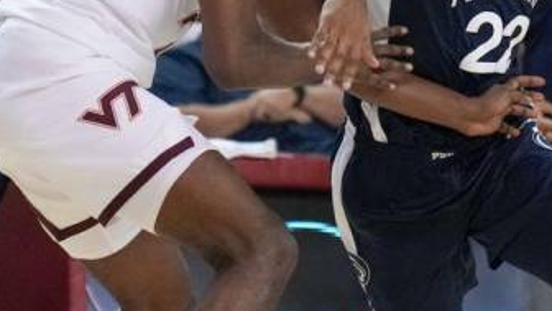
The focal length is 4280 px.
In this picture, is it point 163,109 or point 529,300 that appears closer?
point 163,109

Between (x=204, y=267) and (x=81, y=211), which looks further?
(x=204, y=267)

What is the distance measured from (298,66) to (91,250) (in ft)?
2.32

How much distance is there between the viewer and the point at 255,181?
14.4 metres

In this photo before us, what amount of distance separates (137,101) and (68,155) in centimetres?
20

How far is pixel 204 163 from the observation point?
377 inches

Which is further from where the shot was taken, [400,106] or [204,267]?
[204,267]

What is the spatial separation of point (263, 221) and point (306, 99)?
718 cm

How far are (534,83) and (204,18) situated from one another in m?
1.22

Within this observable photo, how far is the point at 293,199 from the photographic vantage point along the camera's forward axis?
14549 millimetres

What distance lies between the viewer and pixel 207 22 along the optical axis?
9.55 m

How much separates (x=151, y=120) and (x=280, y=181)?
4891 millimetres

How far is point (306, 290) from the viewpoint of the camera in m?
14.5

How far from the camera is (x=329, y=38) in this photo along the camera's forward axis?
9.39 metres

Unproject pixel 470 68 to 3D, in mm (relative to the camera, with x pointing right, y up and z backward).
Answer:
(504, 225, -11064)

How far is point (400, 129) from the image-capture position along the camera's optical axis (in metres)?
11.3

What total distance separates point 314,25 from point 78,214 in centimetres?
109

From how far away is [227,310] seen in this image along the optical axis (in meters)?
9.41

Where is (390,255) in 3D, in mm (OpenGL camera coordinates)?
(305, -267, -11404)

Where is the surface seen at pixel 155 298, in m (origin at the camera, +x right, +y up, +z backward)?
(-0.28, -0.33, -10.01)

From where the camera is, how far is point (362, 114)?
11404 millimetres
